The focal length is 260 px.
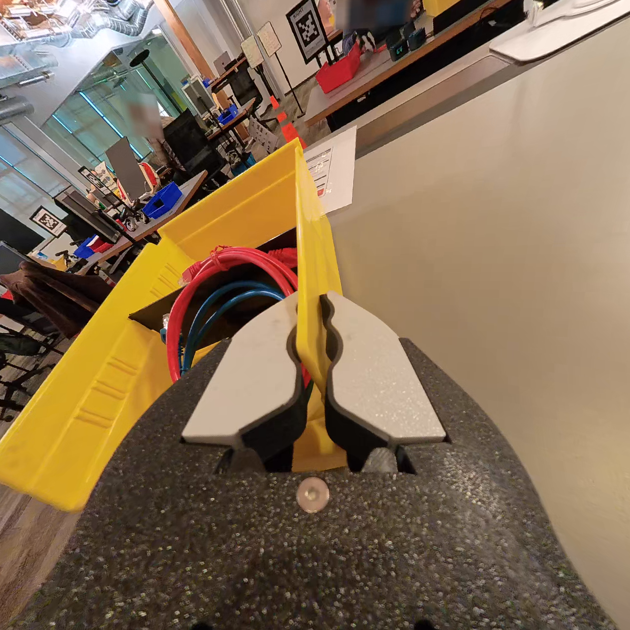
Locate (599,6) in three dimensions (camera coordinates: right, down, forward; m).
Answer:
(0.350, -0.379, 0.325)

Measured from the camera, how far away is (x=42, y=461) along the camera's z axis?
6.63 inches

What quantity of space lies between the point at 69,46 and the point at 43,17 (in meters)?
0.722

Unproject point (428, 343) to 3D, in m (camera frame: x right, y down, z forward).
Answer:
(0.080, 0.020, 0.185)

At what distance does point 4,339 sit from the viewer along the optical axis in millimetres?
3351

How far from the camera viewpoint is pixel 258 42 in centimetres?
444.1

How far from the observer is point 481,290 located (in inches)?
7.48

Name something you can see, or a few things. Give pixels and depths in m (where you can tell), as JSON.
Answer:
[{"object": "beige table", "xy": [494, 272], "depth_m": 0.193}, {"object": "printed sheet", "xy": [332, 170], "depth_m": 0.442}, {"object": "blue cord", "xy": [218, 303]}, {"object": "yellow bin", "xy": [102, 368], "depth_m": 0.221}, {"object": "red cord", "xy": [235, 259]}]

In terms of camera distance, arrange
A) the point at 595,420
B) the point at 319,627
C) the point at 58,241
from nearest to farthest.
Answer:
the point at 319,627, the point at 595,420, the point at 58,241

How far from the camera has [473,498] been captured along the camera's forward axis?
5.2 cm

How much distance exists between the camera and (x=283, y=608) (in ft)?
0.123

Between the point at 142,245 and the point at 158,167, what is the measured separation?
319.7 cm

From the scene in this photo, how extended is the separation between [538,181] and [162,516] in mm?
315

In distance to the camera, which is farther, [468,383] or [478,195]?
[478,195]

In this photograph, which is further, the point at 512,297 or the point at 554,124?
the point at 554,124

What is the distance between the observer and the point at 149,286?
0.295 metres

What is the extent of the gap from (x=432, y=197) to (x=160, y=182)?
4318 mm

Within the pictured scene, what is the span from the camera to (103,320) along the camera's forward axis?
9.47 inches
